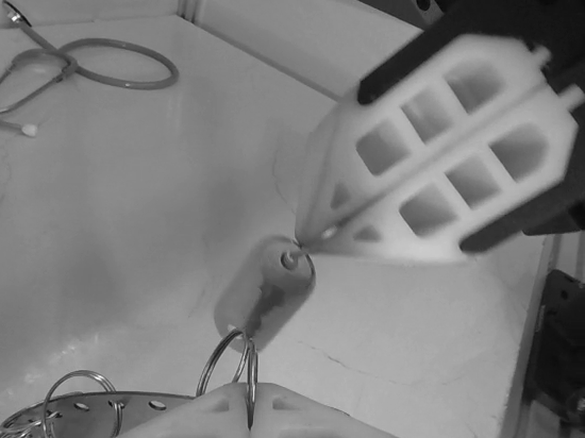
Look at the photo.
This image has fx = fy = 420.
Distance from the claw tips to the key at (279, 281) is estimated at 3 cm.
